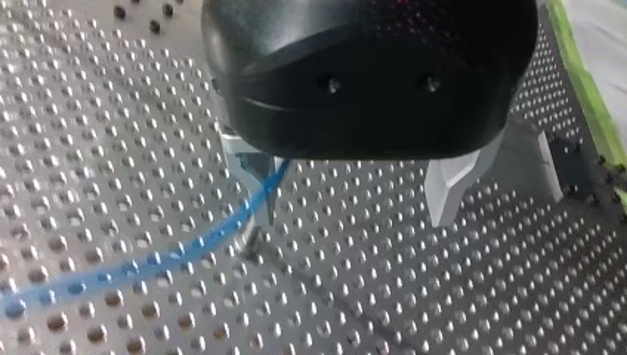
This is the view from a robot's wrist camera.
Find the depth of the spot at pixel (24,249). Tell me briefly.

I'd say 24.4 centimetres.

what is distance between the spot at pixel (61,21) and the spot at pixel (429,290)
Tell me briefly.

Just about 35.1 centimetres.

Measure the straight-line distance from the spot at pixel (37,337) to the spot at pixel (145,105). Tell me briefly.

About 17.6 centimetres, straight-line.

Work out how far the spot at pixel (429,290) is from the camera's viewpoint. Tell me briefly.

The depth is 32.5 centimetres.

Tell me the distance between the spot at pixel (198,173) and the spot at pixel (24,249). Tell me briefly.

roughly 11.2 centimetres

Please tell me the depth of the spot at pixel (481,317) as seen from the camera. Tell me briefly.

32.8 centimetres, roughly.

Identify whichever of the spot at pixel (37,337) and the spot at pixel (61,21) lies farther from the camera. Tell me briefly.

The spot at pixel (61,21) is deeper.

